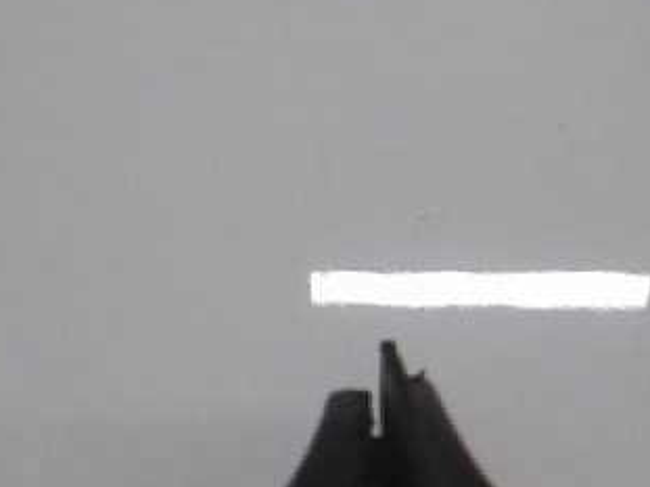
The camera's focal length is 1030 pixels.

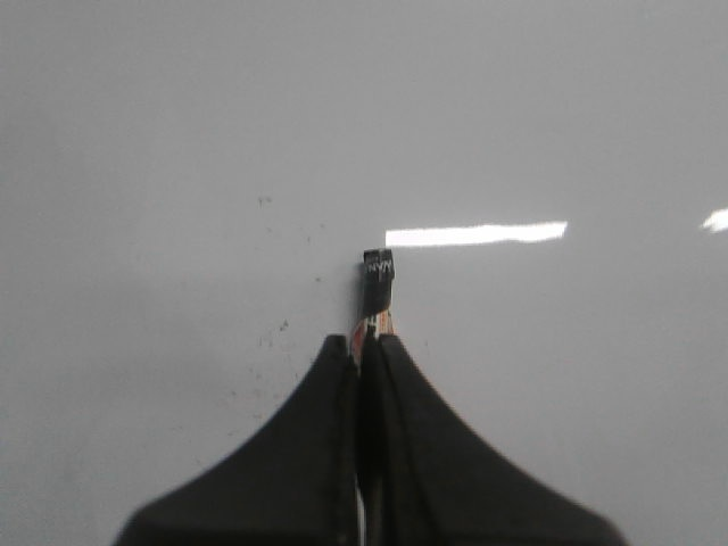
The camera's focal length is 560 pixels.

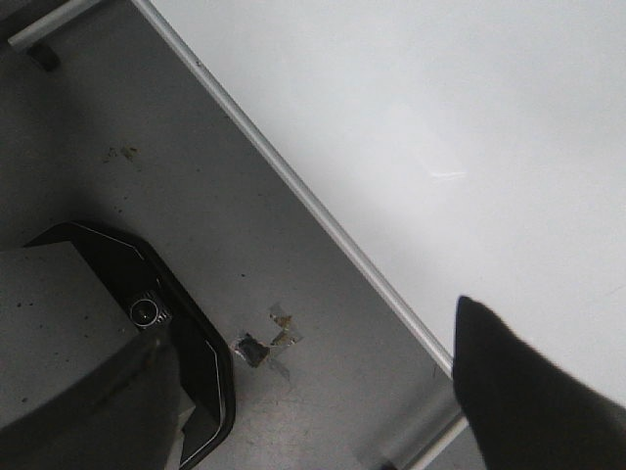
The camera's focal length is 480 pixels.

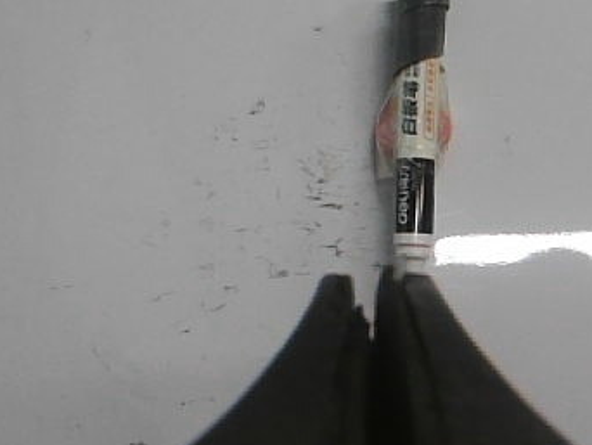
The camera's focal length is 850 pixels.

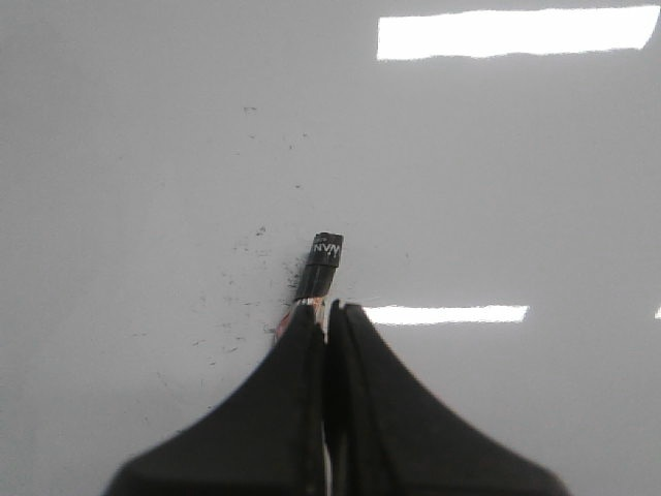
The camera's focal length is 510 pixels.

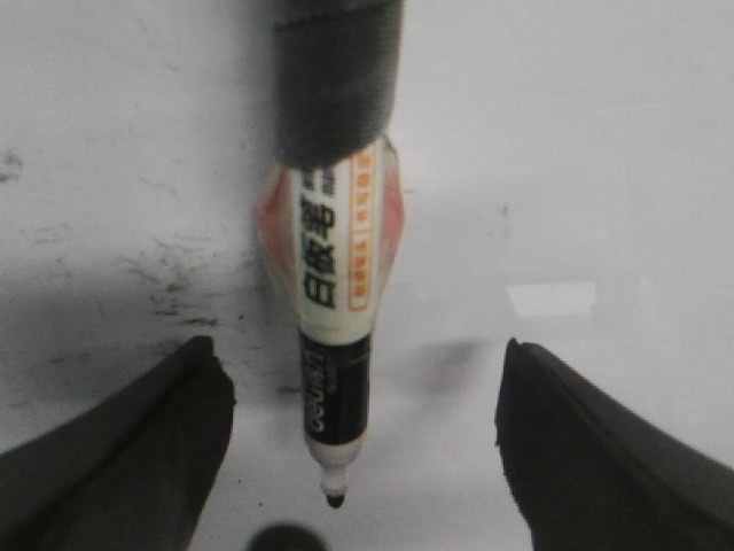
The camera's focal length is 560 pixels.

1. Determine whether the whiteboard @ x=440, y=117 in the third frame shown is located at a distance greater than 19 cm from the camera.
Yes.
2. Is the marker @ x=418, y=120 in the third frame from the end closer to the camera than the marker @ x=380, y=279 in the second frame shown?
Yes.
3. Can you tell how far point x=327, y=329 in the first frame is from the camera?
33.5 cm.
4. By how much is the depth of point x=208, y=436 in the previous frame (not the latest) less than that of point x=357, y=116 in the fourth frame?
27.7 cm.
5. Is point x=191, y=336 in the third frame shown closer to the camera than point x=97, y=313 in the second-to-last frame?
No.
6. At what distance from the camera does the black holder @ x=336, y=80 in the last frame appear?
8.1 cm.
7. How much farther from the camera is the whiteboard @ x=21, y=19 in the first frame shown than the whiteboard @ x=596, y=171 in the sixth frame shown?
23.2 cm.
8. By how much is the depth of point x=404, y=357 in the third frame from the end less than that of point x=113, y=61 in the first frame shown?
24.7 cm.
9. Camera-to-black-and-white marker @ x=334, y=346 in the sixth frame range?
10.7 cm.
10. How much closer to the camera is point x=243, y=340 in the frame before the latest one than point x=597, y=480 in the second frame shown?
6.8 cm.
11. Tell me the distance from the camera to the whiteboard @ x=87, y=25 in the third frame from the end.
35.3 cm.
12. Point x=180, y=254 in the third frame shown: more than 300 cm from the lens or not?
No.
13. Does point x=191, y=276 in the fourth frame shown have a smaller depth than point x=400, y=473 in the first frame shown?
No.
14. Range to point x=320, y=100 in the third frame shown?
38.1 cm.
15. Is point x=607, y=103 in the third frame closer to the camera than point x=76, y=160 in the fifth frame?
Yes.
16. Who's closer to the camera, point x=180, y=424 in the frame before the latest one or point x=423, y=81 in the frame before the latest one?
Point x=180, y=424 in the frame before the latest one.
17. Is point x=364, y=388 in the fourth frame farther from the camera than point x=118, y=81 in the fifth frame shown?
No.
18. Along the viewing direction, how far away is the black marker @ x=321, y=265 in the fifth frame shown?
32.5 cm.
